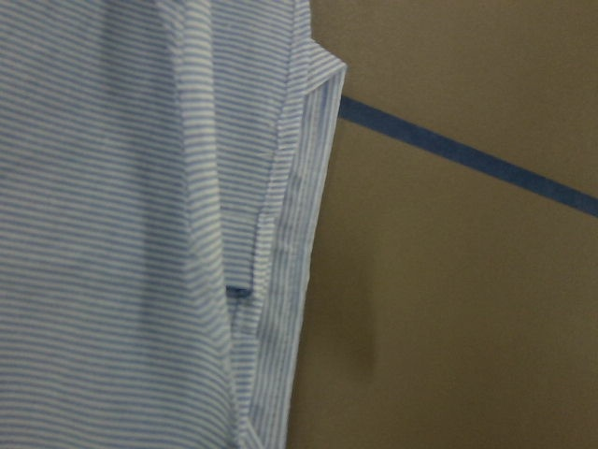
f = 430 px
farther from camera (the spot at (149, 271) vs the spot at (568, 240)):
the spot at (568, 240)
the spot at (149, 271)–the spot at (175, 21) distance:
9.5 centimeters
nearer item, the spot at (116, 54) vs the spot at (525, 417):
the spot at (116, 54)
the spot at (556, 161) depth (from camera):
23.8 centimeters
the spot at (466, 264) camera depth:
21.5 centimeters
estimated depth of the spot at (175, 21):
16.4 centimeters
